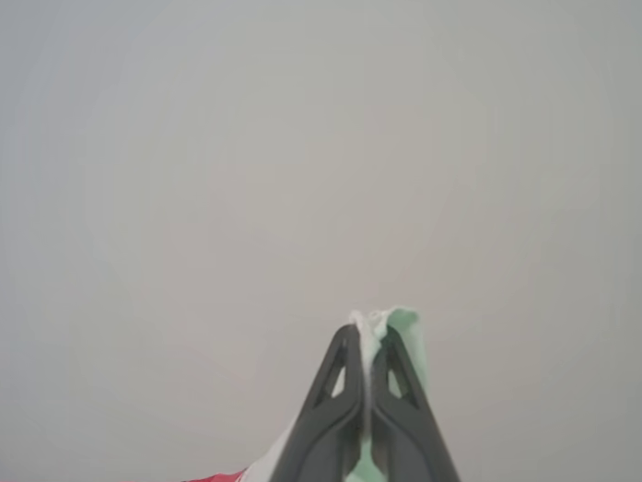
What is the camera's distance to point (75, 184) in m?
0.544

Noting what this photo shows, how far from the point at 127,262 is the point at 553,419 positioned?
0.530 m

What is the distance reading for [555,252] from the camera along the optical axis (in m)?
0.428

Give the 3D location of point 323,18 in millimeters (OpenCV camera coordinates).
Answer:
(3, -204, 429)

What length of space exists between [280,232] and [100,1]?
29.7 cm

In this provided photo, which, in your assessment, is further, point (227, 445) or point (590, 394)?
point (227, 445)

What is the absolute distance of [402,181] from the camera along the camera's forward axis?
1.460ft

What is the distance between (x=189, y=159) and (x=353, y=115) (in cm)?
18.5

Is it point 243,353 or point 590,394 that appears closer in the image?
point 590,394

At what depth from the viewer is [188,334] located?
580 millimetres

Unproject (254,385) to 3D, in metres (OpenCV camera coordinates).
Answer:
(-0.084, 0.186, 0.587)

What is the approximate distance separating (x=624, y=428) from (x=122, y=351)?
2.008 feet

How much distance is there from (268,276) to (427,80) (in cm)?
26.9

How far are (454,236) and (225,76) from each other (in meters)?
0.282

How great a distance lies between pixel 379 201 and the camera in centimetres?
45.9

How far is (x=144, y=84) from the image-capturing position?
50.0 centimetres

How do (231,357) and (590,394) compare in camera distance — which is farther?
(231,357)

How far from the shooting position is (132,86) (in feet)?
1.652

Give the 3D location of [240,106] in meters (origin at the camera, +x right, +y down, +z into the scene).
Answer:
(-0.080, -0.135, 0.475)

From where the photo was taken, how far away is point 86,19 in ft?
1.632

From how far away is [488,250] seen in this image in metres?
0.450
